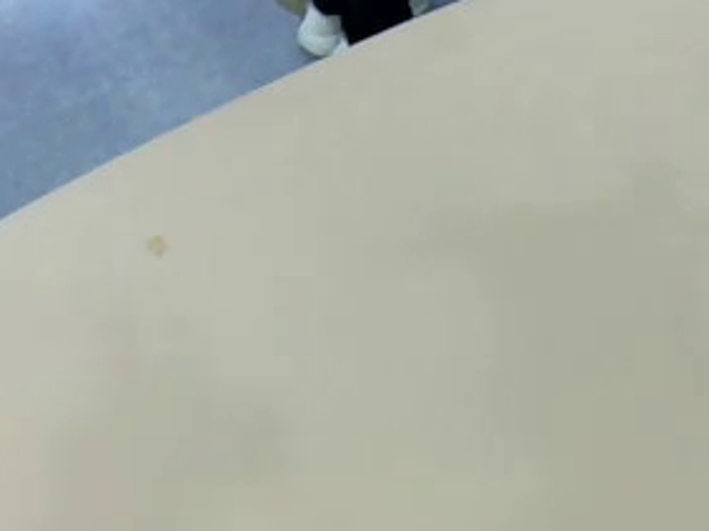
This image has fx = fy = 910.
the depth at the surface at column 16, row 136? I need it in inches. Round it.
74 in or so.
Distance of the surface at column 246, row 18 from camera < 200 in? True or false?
true
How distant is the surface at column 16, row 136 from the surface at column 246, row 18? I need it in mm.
approx 572 mm
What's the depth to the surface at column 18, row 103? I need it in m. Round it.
About 1.92 m.
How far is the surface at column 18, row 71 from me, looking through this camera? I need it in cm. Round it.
Roughly 196 cm.
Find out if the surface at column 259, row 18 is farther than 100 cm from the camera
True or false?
true
